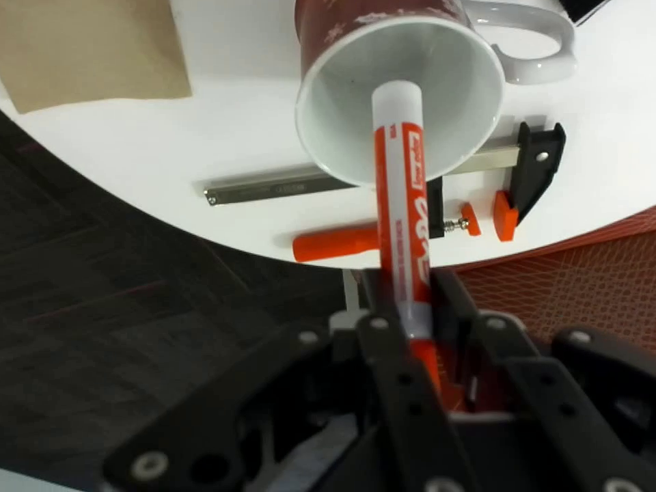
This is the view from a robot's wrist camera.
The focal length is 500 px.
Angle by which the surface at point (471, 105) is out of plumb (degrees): 9 degrees
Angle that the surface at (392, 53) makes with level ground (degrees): 12 degrees
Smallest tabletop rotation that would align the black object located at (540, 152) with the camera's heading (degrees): 3 degrees
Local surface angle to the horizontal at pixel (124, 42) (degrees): 2 degrees
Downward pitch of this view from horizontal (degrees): 38 degrees
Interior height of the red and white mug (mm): 88 mm
